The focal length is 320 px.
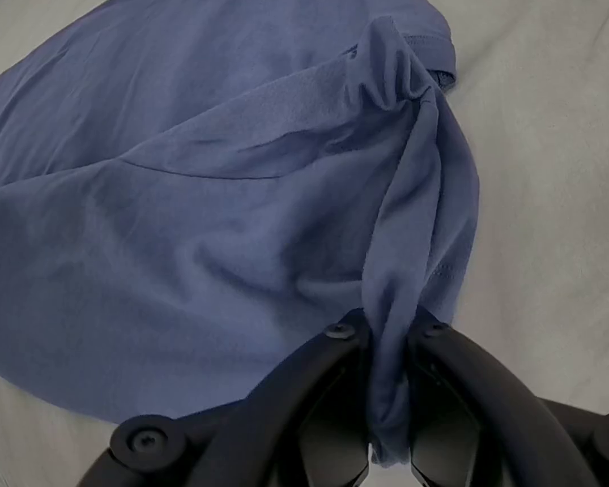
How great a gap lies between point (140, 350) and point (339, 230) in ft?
0.388

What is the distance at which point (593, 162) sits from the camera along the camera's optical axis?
0.366 feet

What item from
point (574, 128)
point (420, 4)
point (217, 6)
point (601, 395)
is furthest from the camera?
point (217, 6)

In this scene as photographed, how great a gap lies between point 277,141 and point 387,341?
0.090 m

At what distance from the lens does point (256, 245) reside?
13.4 cm

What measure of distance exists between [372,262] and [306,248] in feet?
0.105

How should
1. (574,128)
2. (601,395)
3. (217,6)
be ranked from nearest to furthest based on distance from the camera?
(601,395), (574,128), (217,6)

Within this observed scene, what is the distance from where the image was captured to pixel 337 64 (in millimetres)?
120

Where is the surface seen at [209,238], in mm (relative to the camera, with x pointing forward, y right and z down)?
(144, -43, -1)

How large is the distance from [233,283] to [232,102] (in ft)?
0.257

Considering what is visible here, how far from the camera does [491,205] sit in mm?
124

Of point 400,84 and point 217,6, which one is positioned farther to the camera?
point 217,6

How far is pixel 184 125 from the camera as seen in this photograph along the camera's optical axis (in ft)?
0.471

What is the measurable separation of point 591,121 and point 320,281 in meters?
0.164

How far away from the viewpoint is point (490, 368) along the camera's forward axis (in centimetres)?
6.6

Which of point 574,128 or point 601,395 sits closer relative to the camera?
point 601,395

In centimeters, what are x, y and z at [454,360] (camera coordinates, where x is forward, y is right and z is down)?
(7.2, 3.5, 3.1)

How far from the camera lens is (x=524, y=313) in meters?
0.113

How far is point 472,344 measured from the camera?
7.8cm

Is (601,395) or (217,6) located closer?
(601,395)

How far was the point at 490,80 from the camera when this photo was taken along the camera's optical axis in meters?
0.132

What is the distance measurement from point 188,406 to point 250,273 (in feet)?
0.247

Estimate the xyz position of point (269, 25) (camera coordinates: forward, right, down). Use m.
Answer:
(0.166, -0.029, -0.128)
